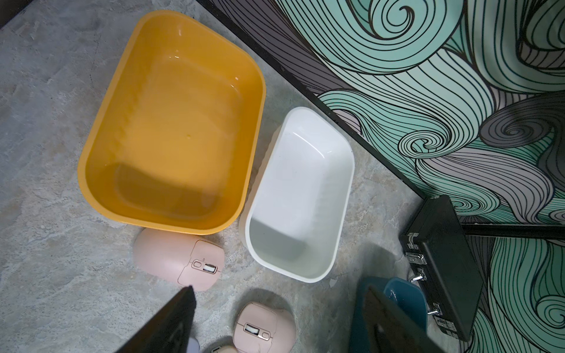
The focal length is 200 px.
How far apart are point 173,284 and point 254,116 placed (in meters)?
0.239

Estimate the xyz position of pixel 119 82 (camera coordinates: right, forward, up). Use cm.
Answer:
(-16.8, 20.8, 9.6)

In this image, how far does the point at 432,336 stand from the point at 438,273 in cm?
18.6

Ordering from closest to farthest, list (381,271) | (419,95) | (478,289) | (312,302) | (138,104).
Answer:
(138,104) → (312,302) → (419,95) → (381,271) → (478,289)

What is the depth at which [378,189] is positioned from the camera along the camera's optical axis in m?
0.499

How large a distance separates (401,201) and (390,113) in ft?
0.772

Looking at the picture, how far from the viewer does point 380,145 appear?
536 mm

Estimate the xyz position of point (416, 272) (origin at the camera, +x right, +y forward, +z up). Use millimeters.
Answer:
(353, 506, -222)

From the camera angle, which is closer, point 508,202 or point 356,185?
point 356,185

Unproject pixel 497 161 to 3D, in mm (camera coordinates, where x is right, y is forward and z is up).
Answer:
(513, 462, 42)

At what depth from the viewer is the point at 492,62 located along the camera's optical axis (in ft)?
1.009

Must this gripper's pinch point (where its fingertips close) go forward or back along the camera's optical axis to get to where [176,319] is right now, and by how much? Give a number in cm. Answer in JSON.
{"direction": "back", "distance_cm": 1.9}

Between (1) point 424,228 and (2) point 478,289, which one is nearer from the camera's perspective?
(1) point 424,228

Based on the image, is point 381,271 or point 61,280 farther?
point 381,271

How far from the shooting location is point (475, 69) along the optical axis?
0.323m

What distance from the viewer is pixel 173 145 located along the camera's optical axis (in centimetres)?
27.8

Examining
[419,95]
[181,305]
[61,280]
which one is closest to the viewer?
[181,305]

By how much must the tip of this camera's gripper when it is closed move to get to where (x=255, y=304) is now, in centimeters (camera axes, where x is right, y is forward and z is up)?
(-3.4, 19.2, -11.9)

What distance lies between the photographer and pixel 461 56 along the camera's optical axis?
1.033 feet

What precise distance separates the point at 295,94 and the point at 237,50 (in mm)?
160

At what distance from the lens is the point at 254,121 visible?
287 millimetres

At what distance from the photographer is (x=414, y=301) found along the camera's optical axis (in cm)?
43.4

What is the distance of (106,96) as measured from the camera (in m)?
0.198

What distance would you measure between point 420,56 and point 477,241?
27.99 inches

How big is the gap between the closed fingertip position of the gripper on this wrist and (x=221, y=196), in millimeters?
223

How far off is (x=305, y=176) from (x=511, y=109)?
0.388 meters

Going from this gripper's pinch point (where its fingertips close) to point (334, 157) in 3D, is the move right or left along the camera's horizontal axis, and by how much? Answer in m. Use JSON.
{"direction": "right", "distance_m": 0.112}
